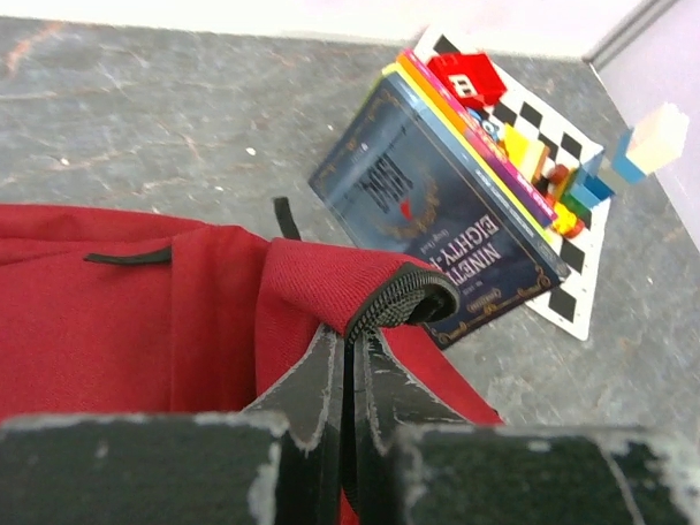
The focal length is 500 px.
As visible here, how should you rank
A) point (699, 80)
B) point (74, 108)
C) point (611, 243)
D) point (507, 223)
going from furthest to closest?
point (699, 80) → point (611, 243) → point (74, 108) → point (507, 223)

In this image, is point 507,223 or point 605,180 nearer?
point 507,223

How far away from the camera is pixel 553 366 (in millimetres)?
519

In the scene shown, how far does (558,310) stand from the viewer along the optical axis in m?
0.555

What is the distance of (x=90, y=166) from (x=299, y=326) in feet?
1.112

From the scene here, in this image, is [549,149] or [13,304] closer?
[13,304]

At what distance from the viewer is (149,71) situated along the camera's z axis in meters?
0.470

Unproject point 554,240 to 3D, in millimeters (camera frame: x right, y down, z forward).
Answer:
(248, -27, 599)

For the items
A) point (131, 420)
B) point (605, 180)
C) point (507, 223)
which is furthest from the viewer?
point (605, 180)

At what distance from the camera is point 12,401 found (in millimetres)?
274

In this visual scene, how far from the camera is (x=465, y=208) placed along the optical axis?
1.307 feet

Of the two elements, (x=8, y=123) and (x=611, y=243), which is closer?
(x=8, y=123)

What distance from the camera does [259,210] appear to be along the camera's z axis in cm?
45.6

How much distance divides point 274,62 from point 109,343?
36.5cm

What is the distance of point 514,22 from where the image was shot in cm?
70.8

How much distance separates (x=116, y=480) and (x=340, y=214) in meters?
0.461

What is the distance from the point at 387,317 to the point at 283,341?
46 millimetres

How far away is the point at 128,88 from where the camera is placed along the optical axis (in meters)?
0.454

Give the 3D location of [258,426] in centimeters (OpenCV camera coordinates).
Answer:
(-0.6, 1.1, 3.4)

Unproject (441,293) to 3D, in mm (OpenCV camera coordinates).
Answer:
(26, 9, 139)

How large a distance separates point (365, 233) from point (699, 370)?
476 millimetres

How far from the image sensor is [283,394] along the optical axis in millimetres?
87
